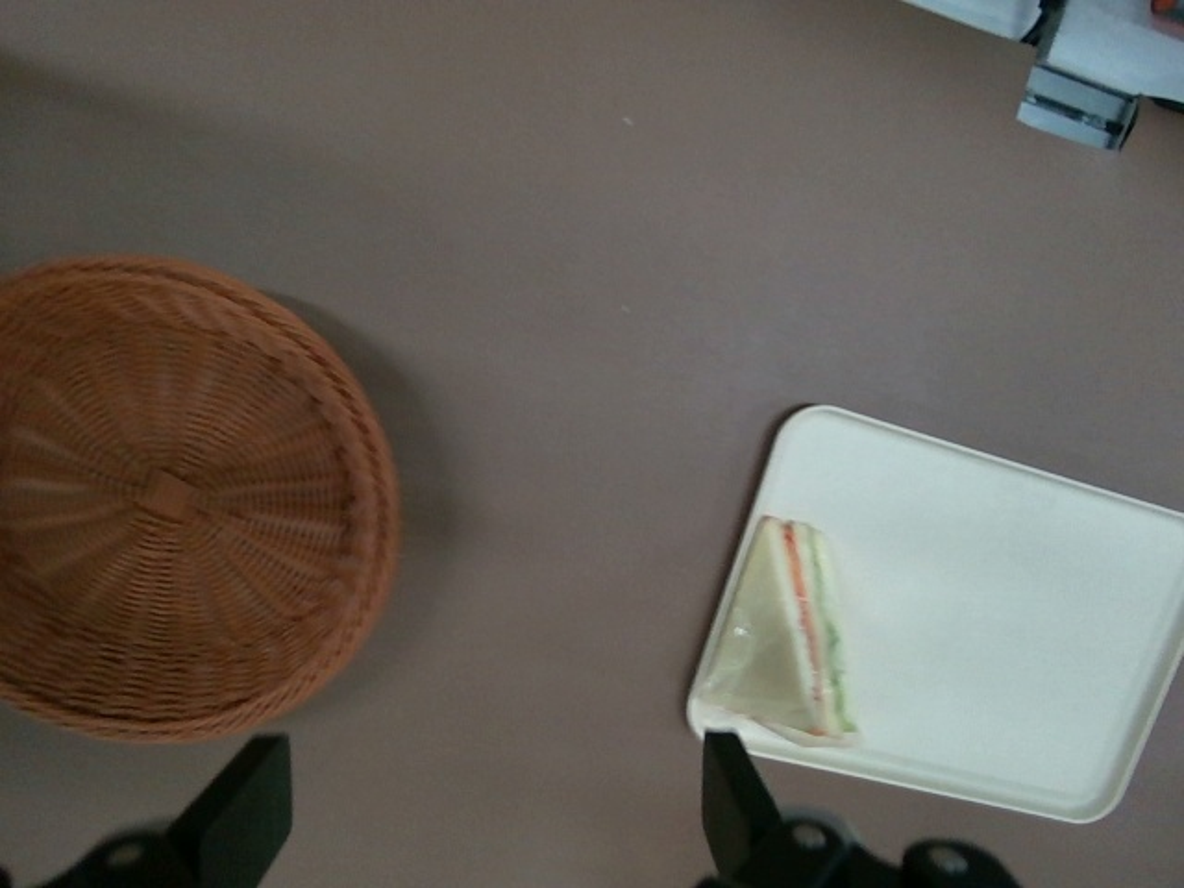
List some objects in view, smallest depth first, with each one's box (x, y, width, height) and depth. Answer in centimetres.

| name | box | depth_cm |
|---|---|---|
| brown wicker basket | [0, 257, 398, 485] | 45.7 |
| wrapped sandwich | [697, 516, 160, 230] | 53.3 |
| white tray | [738, 407, 446, 414] | 55.9 |

